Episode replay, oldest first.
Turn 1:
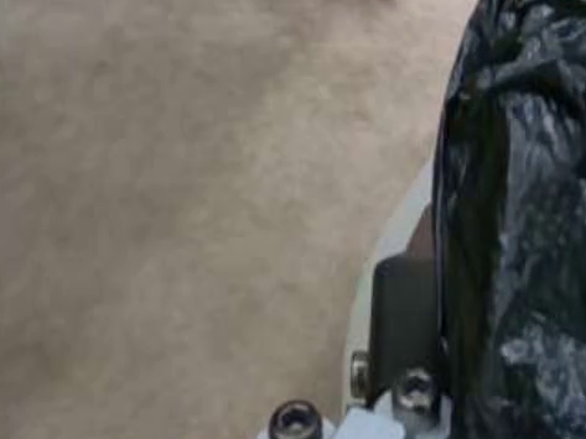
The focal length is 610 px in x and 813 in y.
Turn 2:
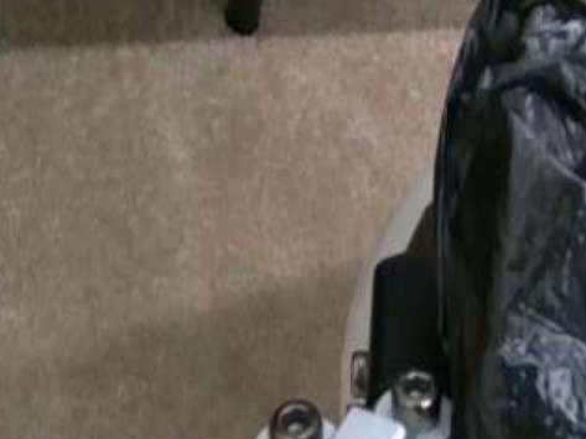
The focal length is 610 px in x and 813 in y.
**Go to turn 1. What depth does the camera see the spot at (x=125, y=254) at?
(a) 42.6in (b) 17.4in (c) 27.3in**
b

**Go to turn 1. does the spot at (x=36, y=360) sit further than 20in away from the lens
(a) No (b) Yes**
a

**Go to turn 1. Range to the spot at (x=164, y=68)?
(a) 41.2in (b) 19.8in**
b

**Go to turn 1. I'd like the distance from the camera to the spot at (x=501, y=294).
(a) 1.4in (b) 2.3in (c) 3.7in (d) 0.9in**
c

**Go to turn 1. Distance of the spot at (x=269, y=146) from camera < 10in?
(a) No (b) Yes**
a

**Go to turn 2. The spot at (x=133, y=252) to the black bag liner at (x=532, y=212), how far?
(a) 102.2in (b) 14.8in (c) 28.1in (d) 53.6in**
b

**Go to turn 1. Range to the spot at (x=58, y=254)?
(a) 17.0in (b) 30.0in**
a

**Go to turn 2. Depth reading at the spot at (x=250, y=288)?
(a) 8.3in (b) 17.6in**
b

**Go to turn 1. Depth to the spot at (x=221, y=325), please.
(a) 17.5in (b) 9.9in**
a

